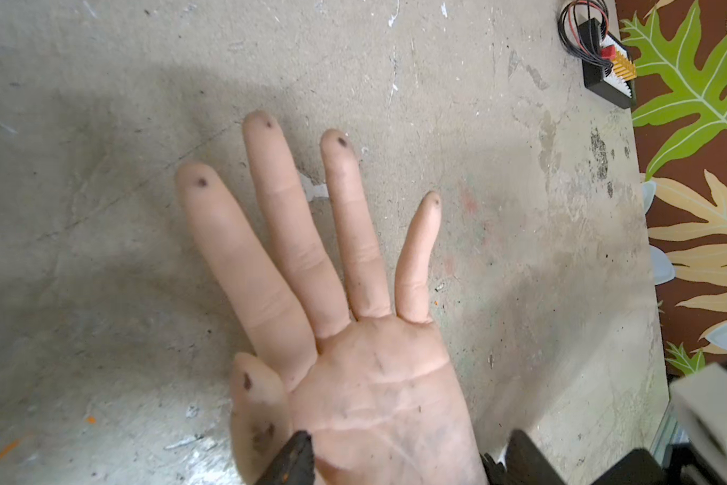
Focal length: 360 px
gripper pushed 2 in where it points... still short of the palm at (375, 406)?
no
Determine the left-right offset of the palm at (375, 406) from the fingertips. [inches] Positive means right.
-0.5
